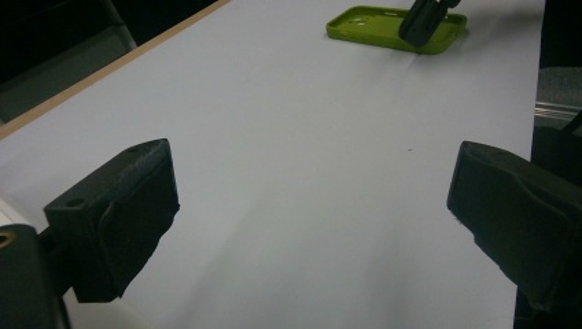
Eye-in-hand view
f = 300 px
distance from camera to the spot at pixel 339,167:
0.22 m
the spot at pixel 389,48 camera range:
0.35 m
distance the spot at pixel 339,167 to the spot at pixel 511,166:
0.15 m
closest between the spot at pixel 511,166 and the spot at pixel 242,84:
the spot at pixel 511,166
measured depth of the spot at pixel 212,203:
0.22 m
